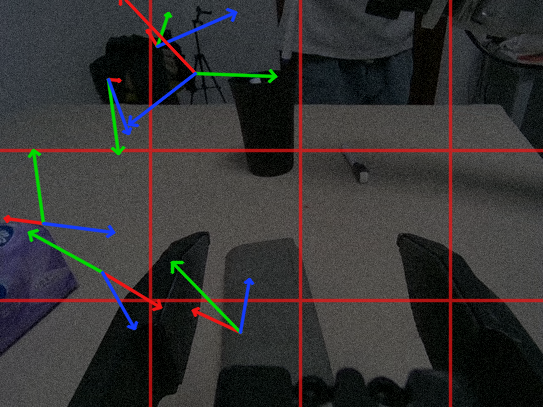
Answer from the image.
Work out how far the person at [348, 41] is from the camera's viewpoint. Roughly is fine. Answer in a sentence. The person at [348, 41] sits about 0.76m away.
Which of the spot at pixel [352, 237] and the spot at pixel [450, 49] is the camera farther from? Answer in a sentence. I think the spot at pixel [450, 49].
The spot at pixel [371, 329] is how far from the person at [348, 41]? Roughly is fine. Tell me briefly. Roughly 0.73m.
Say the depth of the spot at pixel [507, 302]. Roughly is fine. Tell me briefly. Estimated at 0.22m.
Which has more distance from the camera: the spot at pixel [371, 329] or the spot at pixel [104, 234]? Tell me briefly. the spot at pixel [104, 234]
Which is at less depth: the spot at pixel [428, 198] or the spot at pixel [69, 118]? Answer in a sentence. The spot at pixel [428, 198] is closer to the camera.
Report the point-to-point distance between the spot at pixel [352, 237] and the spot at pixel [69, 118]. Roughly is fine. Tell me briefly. Somewhere around 0.81m.
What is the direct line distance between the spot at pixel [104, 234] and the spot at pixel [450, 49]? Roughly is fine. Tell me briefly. Looks like 2.00m.
